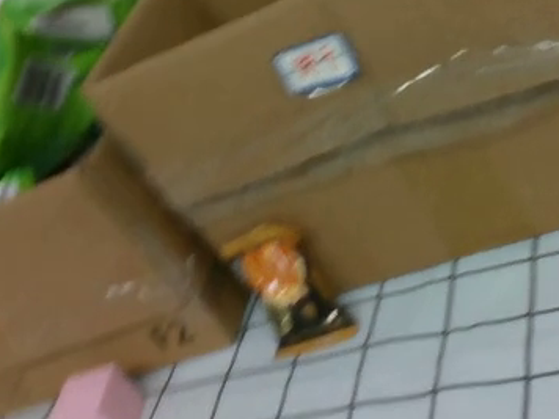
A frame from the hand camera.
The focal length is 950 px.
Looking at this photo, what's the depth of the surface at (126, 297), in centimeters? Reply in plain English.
The distance between the lens and the surface at (126, 297) is 56.6cm.
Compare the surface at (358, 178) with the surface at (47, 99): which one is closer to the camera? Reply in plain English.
In the comparison between the surface at (358, 178) and the surface at (47, 99), the closer to the camera is the surface at (358, 178).
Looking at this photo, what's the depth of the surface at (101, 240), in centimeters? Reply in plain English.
The camera depth at the surface at (101, 240) is 53.9cm.
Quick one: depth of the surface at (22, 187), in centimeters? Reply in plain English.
Measured from the camera, the surface at (22, 187) is 58.9cm away.
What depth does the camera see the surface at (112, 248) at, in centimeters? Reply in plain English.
Judging by eye, the surface at (112, 248) is 54.1cm from the camera.
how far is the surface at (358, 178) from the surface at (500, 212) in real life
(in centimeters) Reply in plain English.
A straight line from the surface at (500, 212) to the surface at (358, 178) would be 7.9cm long.
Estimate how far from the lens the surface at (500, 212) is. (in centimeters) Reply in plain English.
The surface at (500, 212) appears at a camera distance of 50.4cm.
